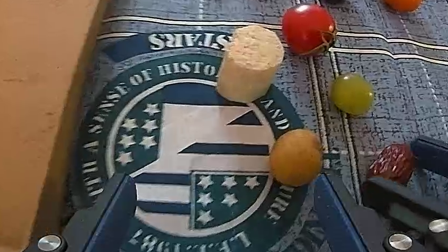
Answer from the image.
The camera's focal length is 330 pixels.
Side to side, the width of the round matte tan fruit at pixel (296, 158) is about 25 mm.
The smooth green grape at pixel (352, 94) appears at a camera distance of 168 mm.
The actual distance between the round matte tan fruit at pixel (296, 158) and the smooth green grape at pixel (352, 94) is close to 54 mm.
